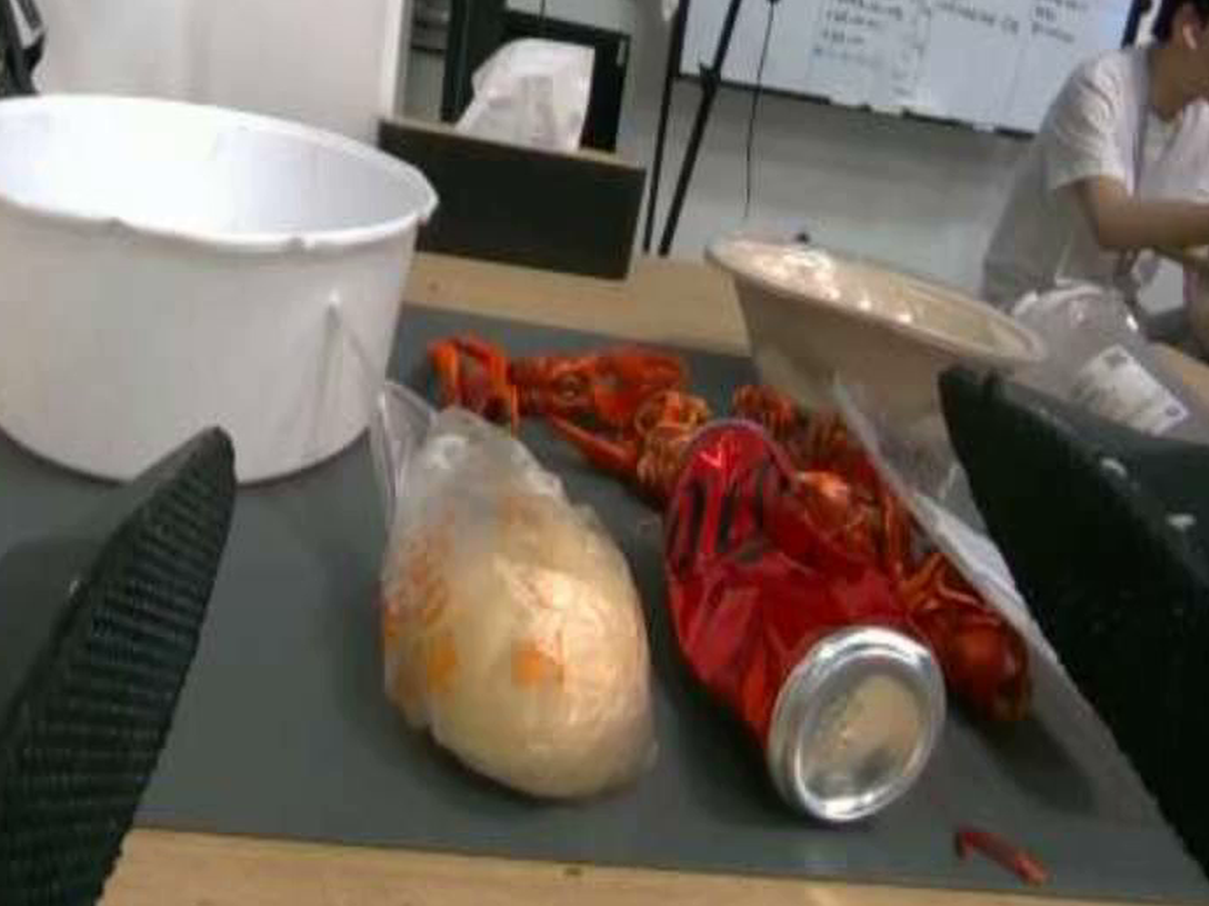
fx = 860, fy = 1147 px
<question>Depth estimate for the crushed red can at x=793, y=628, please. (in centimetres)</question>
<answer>27.5 centimetres.</answer>
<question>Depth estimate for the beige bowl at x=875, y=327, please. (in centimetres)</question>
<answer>48.8 centimetres.</answer>
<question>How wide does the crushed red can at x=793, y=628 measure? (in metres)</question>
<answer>It's about 0.069 metres across.</answer>
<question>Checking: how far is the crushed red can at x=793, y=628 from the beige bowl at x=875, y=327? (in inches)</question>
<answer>Somewhere around 10.1 inches.</answer>
